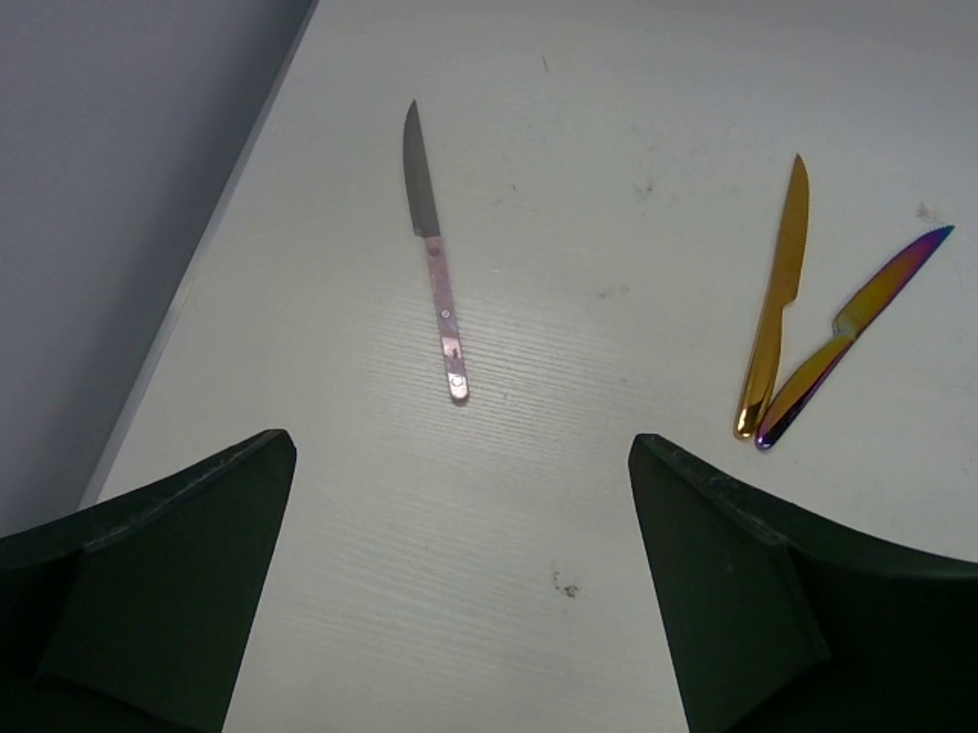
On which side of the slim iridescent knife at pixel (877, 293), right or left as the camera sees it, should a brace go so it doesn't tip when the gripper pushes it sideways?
right
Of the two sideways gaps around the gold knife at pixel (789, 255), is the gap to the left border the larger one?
yes
